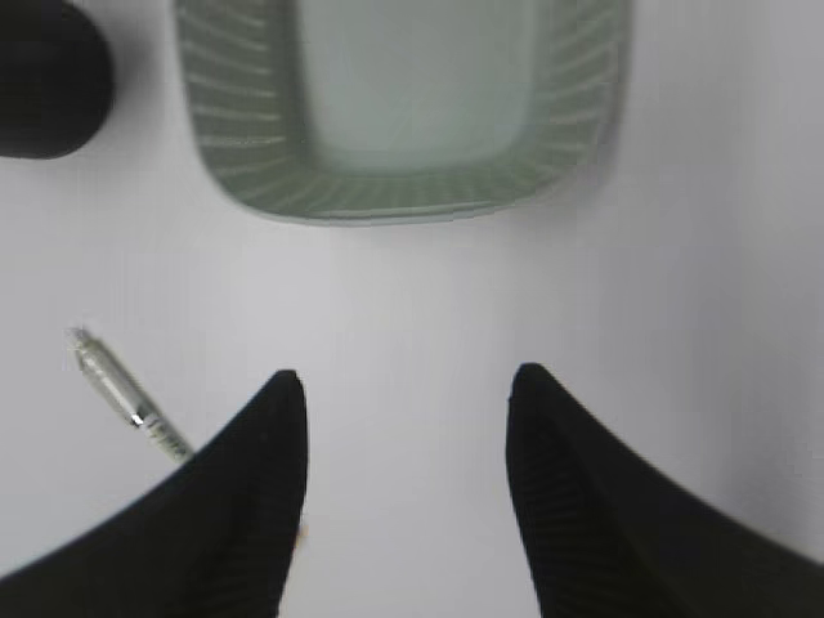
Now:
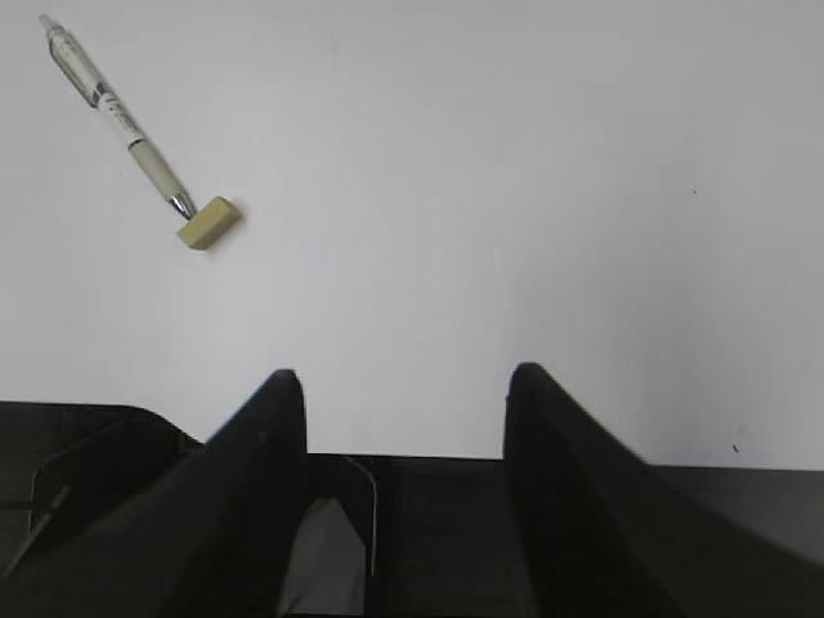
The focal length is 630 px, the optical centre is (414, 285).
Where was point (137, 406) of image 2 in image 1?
out of view
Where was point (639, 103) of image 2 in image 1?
[755, 420]
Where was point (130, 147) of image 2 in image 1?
hidden
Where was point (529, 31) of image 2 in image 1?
[629, 341]
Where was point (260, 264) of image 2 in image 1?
[327, 584]
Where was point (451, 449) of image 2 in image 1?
out of view
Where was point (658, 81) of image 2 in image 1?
[780, 396]
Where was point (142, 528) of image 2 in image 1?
on the gripper
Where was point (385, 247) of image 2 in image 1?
[461, 568]
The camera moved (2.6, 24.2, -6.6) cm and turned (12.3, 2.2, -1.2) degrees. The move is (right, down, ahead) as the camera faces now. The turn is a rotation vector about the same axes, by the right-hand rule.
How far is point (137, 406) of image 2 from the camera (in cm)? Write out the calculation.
Match in image 1: out of view, so can't triangulate
Estimated depth ≈ 36.4 cm
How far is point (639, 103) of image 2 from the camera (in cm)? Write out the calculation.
Match in image 1: (755, 420)
Lens distortion: small
Without the rotation = (755, 420) rotated by (-12.3, -2.2, 1.2) degrees = (743, 574)
Shift in y = 574 − 103 = 471 px
Pixels from centre = 574 − 285 = 289 px
Depth = (focal length × move down − pixels from centre × move ahead) / shift = (630 × 24.2 − 289 × (-6.6)) / 471 = (15246 − (-1907.4)) / 471 = 17153.4 / 471 = 36.4 cm
